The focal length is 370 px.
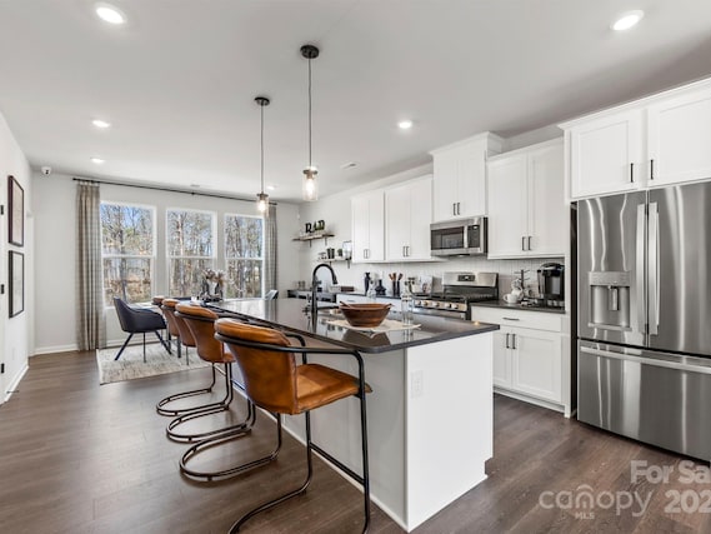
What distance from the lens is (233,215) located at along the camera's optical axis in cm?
716

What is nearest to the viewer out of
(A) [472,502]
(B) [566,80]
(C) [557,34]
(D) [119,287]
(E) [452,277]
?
(A) [472,502]

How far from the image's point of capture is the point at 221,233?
7012mm

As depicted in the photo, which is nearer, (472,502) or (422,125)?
(472,502)

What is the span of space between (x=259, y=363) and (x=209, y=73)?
2246 mm

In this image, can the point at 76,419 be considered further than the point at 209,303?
No

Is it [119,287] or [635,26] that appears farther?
[119,287]

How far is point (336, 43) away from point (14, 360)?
179 inches

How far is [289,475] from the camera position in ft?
7.21

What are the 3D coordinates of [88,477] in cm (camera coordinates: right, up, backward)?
(-158, -124, -220)

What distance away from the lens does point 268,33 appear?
7.46ft

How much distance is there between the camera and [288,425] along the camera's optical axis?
9.29ft

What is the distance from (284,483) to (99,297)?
203 inches

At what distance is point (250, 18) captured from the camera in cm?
213

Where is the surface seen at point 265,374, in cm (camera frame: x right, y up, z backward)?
(-39, -47, -161)

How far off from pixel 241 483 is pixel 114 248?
17.7 ft

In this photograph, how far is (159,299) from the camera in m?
3.96

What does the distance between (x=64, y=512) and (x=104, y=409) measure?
157 cm

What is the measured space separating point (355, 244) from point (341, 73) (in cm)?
351

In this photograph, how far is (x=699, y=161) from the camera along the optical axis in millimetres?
2377

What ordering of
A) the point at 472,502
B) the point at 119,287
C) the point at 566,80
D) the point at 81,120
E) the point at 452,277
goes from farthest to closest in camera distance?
the point at 119,287 → the point at 452,277 → the point at 81,120 → the point at 566,80 → the point at 472,502

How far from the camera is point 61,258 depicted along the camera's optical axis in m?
5.64

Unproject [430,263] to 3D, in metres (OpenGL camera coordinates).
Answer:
(1.04, 0.05, -5.10)
